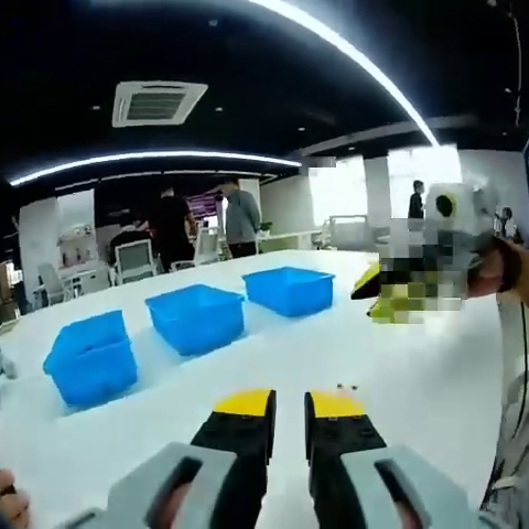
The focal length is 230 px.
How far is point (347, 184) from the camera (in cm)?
462.6
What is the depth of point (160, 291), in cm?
66.2
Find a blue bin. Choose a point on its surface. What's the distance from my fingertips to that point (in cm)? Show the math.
Where the fingertips would meet: at (277, 376), depth ~ 12.4 cm
Blue bin: at (294, 292), depth ~ 37.6 cm
Ahead = object depth - fingertip depth = 37.6 - 12.4 = 25.2 cm
Right of the fingertips ~ 2.3 cm
Down from the fingertips ~ -4.1 cm
Total distance = sqrt(ahead**2 + right**2 + down**2) = sqrt(25.2**2 + 2.3**2 + (-4.1)**2) = 25.6 cm
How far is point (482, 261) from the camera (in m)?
0.169
